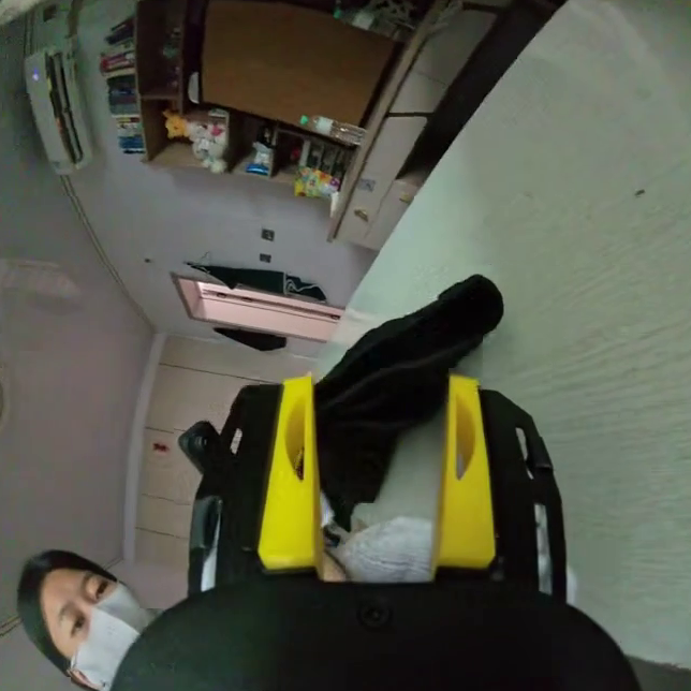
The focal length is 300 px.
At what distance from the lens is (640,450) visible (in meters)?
0.079

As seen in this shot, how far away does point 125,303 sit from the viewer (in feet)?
10.392

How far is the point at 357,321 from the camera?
0.605 metres

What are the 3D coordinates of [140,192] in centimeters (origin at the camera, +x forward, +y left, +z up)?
(188.6, 156.4, 116.8)

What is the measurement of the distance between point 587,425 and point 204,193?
2502 millimetres

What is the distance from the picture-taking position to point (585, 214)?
12.6cm

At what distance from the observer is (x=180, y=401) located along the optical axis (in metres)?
4.031

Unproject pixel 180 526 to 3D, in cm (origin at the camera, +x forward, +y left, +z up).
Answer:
(349.2, 241.2, -243.6)

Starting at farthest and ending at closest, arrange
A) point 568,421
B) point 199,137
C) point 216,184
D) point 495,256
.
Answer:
1. point 216,184
2. point 199,137
3. point 495,256
4. point 568,421

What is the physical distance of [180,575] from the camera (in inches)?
127.23

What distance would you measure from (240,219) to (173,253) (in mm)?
851

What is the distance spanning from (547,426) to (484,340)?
0.280ft

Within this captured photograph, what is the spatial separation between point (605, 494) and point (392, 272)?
40.5cm

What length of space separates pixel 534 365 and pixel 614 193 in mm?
107

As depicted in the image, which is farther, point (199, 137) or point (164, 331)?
point (164, 331)

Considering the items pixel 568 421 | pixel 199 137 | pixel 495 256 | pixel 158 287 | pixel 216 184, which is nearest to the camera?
pixel 568 421

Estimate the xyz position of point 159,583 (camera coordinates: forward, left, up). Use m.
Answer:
(3.092, 2.842, -3.266)

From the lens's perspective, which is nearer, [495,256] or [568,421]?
[568,421]

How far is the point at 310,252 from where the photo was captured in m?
2.638

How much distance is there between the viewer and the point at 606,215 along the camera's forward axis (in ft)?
0.365

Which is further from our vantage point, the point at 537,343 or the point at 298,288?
the point at 298,288

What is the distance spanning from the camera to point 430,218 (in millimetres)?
340

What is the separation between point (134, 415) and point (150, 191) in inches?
125.98
